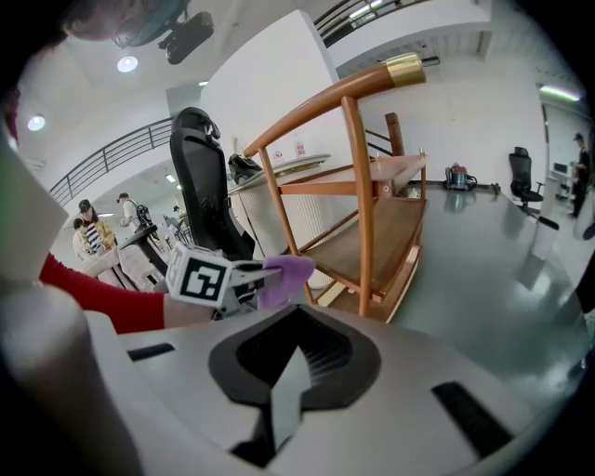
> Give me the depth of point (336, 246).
452 mm.
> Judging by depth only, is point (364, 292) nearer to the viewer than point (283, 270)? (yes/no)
Yes.
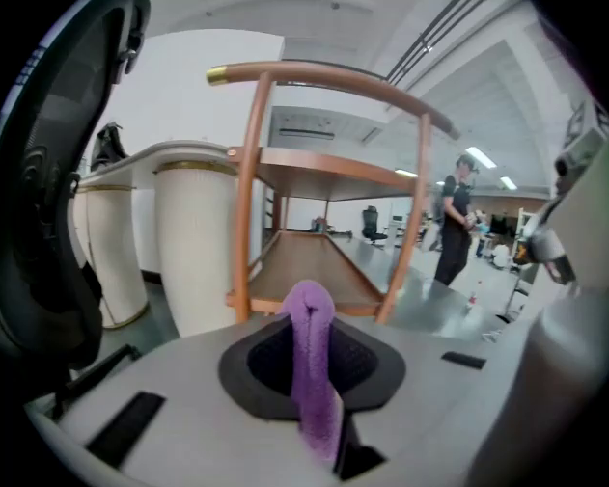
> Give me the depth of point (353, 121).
2048 mm.
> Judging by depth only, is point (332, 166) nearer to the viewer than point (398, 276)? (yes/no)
Yes.
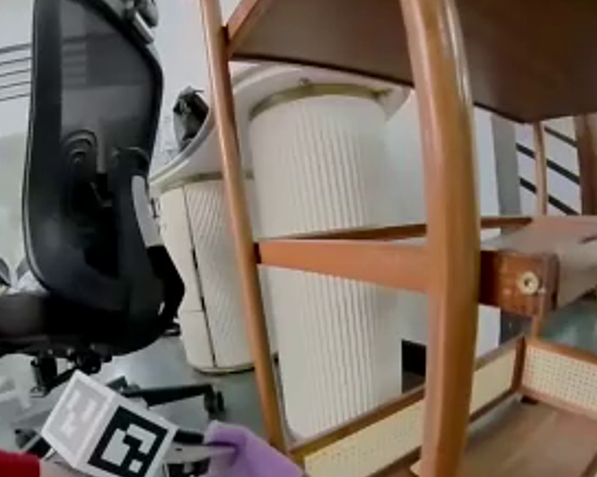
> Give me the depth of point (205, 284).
1085 mm.
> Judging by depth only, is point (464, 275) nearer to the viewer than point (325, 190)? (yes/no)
Yes.
